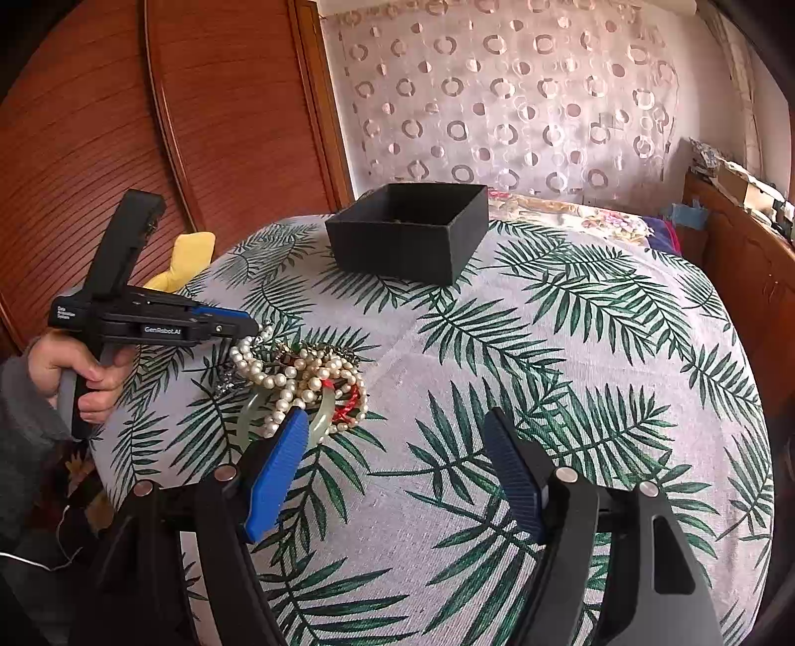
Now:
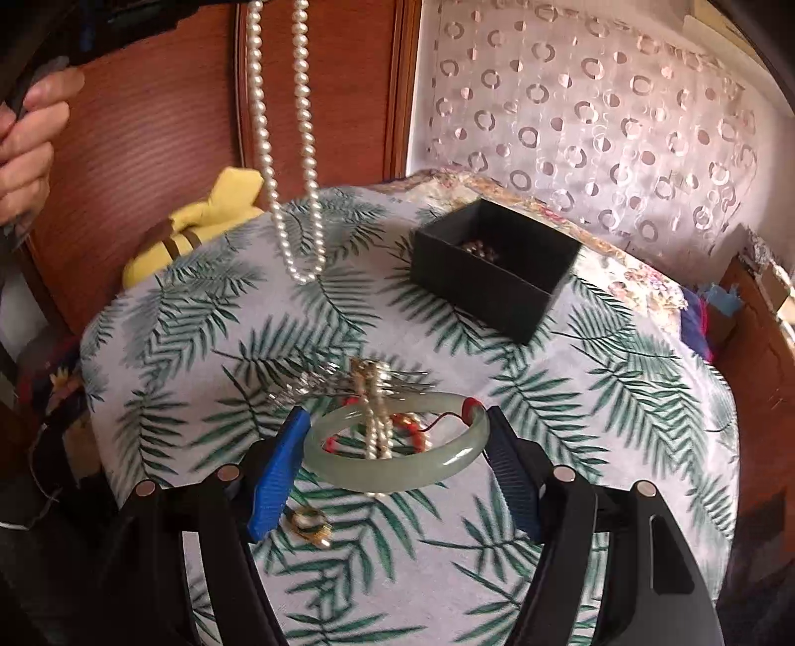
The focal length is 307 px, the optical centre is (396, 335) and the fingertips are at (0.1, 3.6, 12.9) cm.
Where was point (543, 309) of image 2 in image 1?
[448, 243]
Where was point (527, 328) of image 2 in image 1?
[443, 267]
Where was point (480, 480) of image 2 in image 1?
[420, 405]
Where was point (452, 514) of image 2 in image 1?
[396, 442]
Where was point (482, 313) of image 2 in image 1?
[402, 271]
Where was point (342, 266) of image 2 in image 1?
[281, 277]
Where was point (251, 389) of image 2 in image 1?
[214, 388]
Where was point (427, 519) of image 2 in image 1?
[371, 452]
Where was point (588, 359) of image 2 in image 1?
[521, 280]
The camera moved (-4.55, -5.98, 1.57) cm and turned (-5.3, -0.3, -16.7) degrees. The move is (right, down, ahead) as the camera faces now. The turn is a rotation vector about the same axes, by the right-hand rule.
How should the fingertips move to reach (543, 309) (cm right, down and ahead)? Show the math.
In image 1: (448, 243)
Lens distortion: small
Without the rotation = (448, 243) rotated by (5.3, 0.3, 16.7) degrees = (480, 231)
Disparity in y = 231 - 309 = -78 px
Pixels from centre = 231 - 335 = -104 px
Depth = (focal length · move down - pixels from centre · move ahead) / disparity = (307 · (-5.98) - (-104) · 1.57) / (-78) = (-1835.86 - (-163.28)) / (-78) = -1672.58 / (-78) = 21.4 cm
Right of the camera ≈ 11.1 cm
Down from the camera ≈ -2.0 cm
From the fingertips = (right, down, depth) - fingertips = (11.1, -2.0, 21.4) - (0.1, 3.6, 12.9) = (11.0, -5.6, 8.5) cm
Between the fingers? no
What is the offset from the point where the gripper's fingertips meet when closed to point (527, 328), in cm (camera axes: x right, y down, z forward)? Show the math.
In image 1: (443, 267)
Lens distortion: small
Without the rotation = (443, 267) rotated by (5.3, 0.3, 16.7) degrees = (468, 254)
Disparity in y = 254 - 328 = -74 px
Pixels from centre = 254 - 335 = -81 px
Depth = (focal length · move down - pixels from centre · move ahead) / disparity = (307 · (-5.98) - (-81) · 1.57) / (-74) = (-1835.86 - (-127.17)) / (-74) = -1708.69 / (-74) = 23.1 cm
Right of the camera ≈ 10.5 cm
Down from the camera ≈ -0.6 cm
From the fingertips = (right, down, depth) - fingertips = (10.5, -0.6, 23.1) - (0.1, 3.6, 12.9) = (10.4, -4.2, 10.2) cm
Between the fingers? no
